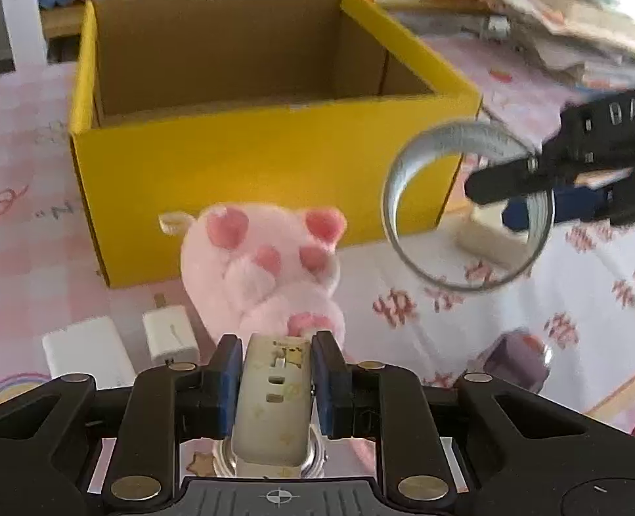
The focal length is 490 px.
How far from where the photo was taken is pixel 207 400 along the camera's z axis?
94 mm

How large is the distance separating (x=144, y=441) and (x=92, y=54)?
0.333 metres

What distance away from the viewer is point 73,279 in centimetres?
29.4

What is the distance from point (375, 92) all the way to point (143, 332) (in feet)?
0.896

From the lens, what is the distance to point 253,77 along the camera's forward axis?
44.7 centimetres

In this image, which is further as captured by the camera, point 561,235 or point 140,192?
point 561,235

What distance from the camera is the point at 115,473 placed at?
0.062 metres

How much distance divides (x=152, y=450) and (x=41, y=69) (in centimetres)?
55.3

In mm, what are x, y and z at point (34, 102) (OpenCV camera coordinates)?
(-290, -158, 425)

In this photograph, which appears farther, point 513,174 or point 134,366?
point 134,366

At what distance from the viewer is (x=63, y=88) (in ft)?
1.466

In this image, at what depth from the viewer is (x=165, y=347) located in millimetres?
246

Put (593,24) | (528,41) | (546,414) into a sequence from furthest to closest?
(528,41) > (593,24) > (546,414)

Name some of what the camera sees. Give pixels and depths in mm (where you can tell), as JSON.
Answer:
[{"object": "wristwatch", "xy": [274, 404], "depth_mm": 108}, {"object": "pink plush toy", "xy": [264, 272], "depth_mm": 232}, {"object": "tape roll", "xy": [467, 210]}]

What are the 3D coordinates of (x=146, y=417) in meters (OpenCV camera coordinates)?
(-0.029, 0.028, 0.077)

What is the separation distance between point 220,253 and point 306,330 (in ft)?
0.183

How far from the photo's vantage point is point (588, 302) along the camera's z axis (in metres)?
0.339

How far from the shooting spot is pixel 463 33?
2.249ft
